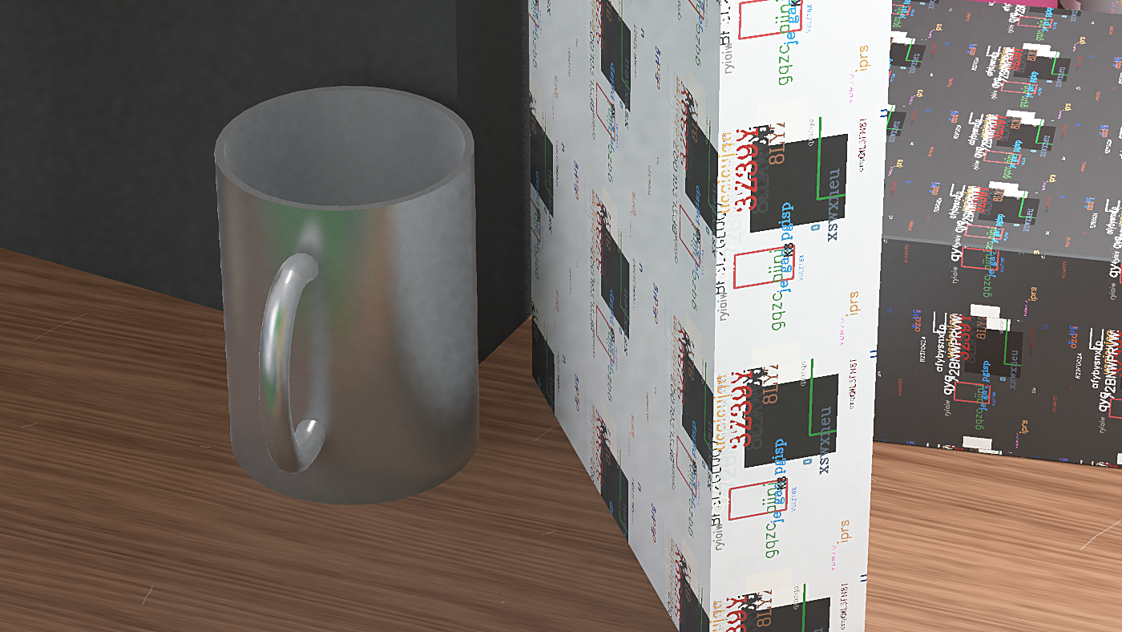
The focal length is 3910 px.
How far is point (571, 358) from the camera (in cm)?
132.3
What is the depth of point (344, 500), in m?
1.310
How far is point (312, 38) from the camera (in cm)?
133.8
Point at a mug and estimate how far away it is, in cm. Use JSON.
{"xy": [349, 293], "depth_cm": 126.8}
